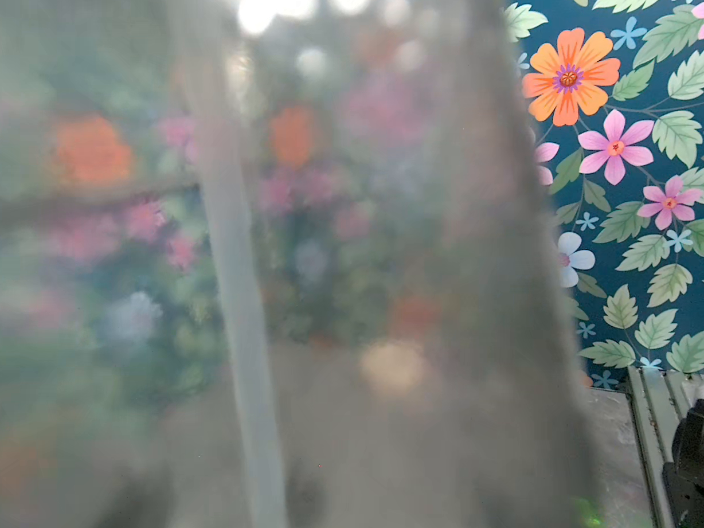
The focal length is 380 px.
Prompt: Compare the depth of the surface at 598,289 and the surface at 661,10. Which is farther?
Response: The surface at 598,289.

Prompt: What's the camera's distance to the surface at 665,489 (m)?
Response: 0.449m.

Prompt: From the camera, how far is the surface at 695,326 (m)?
Response: 0.599m.

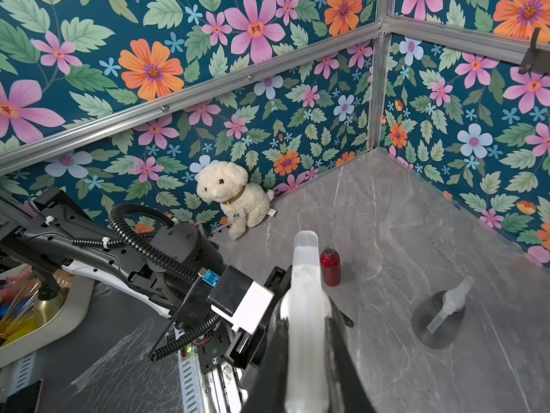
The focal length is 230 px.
Prompt: Compare the depth of the surface at 374,35 and the small red bottle seen at 330,266. Which is farther?
Response: The surface at 374,35.

Prompt: What's the camera's distance to the surface at 462,291 (m)?
Response: 0.346m.

Prompt: From the camera, how far is the surface at 265,217 (m)?
Response: 0.788m.

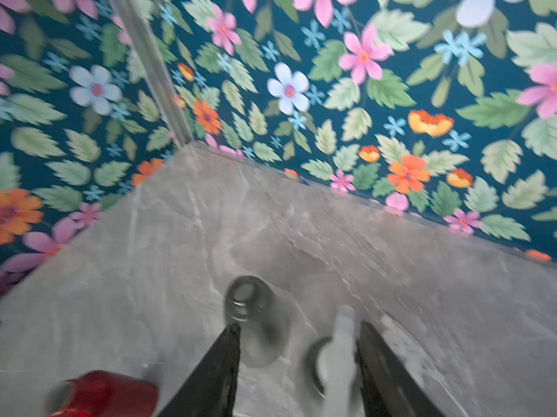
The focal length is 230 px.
Prompt: Compare the depth of the surface at 404,252 and the small red bottle seen at 101,394. Which is farther?
Response: The surface at 404,252.

Prompt: What's the camera's distance to the surface at 139,264 (m)?
Response: 0.443m.

Prompt: From the camera, how far is the surface at 148,14 (m)?
Response: 0.486m.

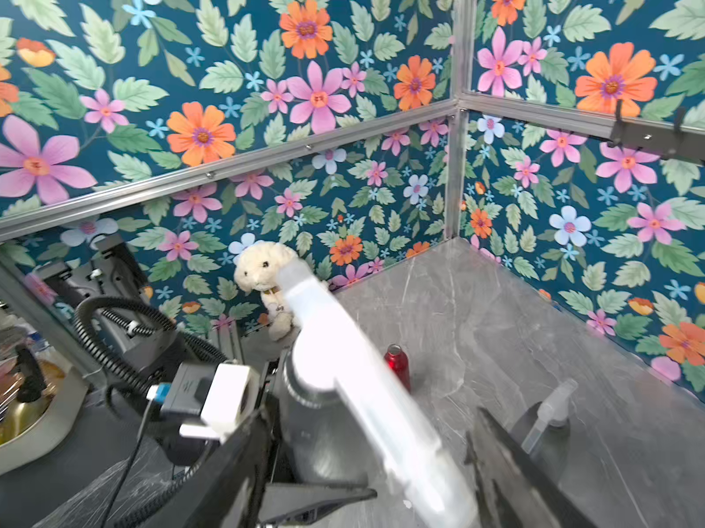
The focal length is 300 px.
Prompt: Compare the depth of the surface at 691,434 and the surface at 500,82. Which is farther?
Response: The surface at 500,82.

Prompt: What's the camera's distance to the surface at 303,238 (m)?
Response: 0.795m.

Prompt: From the camera, how far is the surface at 596,80 (m)?
Response: 0.502m.

